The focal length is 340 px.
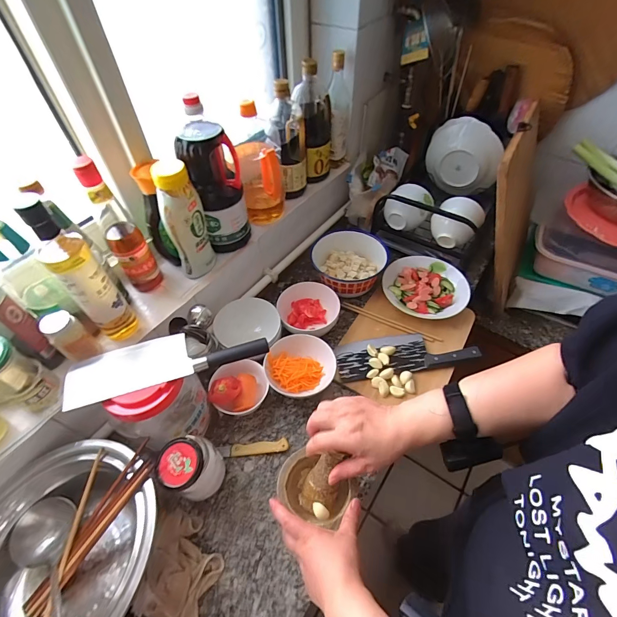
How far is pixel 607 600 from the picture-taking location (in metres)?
0.211

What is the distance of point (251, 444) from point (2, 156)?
614 millimetres

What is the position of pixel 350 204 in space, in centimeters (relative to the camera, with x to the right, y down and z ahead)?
(11.5, -28.4, 93.0)

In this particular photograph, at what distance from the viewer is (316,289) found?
769 millimetres

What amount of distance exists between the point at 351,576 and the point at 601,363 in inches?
13.12

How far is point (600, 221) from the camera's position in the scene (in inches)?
29.37

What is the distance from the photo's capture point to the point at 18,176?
546mm

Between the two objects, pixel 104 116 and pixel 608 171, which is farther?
pixel 608 171

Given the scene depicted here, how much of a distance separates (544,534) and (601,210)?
2.530ft

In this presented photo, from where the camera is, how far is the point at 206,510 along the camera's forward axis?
21.82 inches

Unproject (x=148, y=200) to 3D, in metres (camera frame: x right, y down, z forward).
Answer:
(-0.275, -0.186, 0.583)

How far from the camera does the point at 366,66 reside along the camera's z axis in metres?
0.777

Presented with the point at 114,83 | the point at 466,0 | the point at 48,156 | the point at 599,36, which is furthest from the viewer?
the point at 599,36

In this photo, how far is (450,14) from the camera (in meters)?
0.649

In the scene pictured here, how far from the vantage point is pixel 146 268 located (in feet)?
2.023

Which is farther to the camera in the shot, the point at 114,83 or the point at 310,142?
the point at 310,142

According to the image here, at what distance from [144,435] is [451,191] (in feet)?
2.907

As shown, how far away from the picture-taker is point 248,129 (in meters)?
0.854

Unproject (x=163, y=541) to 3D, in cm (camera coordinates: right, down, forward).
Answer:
(-22.1, 35.4, 51.5)

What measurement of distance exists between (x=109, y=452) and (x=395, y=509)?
97.7 centimetres

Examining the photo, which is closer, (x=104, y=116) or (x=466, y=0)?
(x=104, y=116)

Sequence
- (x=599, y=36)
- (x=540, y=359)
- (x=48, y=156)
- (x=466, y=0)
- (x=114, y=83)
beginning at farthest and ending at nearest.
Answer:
(x=599, y=36)
(x=466, y=0)
(x=48, y=156)
(x=114, y=83)
(x=540, y=359)

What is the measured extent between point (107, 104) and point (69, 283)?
269 mm
